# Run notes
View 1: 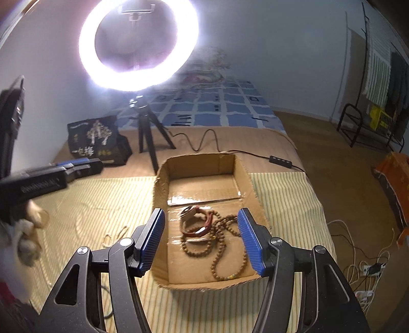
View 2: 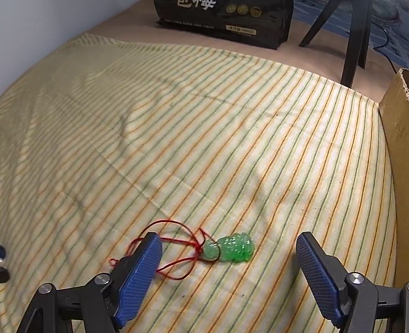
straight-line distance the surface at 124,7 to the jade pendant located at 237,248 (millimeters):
635
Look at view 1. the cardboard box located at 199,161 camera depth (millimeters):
349
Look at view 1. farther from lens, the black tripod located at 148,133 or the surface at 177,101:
surface at 177,101
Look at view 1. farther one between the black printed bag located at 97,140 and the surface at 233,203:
black printed bag located at 97,140
